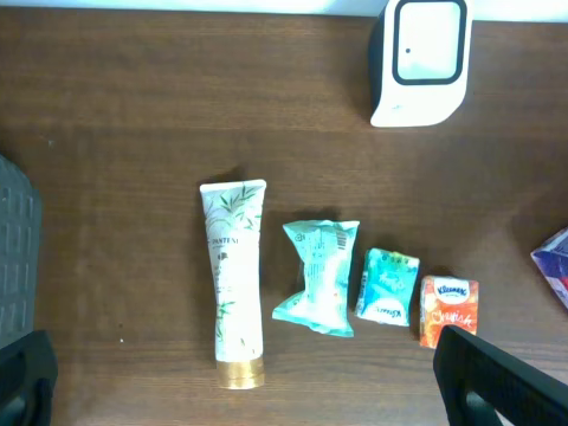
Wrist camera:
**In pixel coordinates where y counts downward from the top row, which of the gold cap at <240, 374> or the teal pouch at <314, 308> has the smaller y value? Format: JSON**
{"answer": "the teal pouch"}

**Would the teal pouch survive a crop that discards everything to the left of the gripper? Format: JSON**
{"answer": "yes"}

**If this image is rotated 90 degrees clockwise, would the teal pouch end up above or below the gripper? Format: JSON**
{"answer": "below"}

